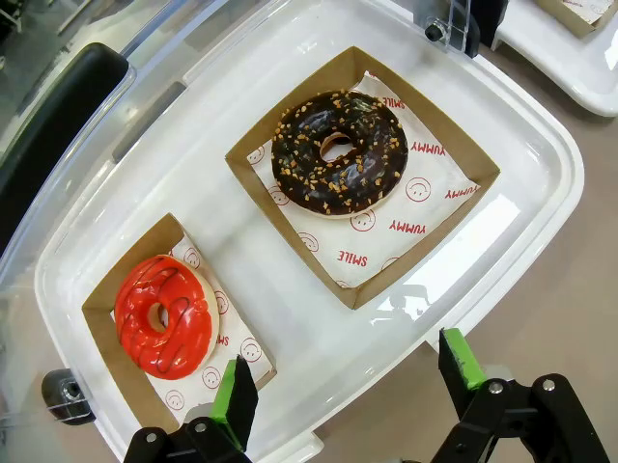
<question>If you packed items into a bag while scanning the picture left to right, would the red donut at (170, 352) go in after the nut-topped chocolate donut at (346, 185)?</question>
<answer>no</answer>
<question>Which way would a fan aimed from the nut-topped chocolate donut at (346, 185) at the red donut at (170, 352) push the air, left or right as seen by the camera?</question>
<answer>left</answer>
